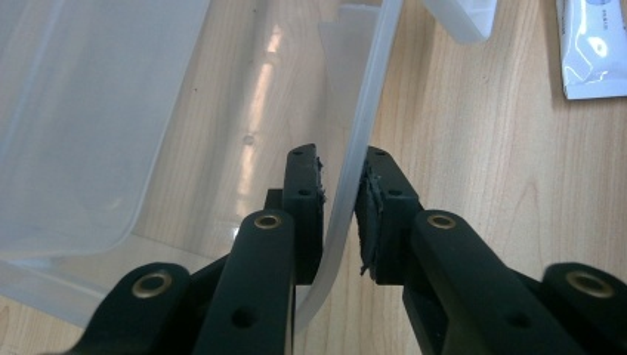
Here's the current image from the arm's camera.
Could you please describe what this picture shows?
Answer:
A black two-fingered gripper is closing around the edge of a clear plastic container on a light wood-grain surface, with another translucent plastic piece and part of a white packet near the top right.
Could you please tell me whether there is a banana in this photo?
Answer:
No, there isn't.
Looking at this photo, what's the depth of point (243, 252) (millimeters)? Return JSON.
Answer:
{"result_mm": 66}
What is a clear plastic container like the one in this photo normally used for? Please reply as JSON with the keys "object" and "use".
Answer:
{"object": "clear plastic container", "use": "holding or storing items"}
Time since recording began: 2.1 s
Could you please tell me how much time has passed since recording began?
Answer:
2.1 s have passed since recording began.
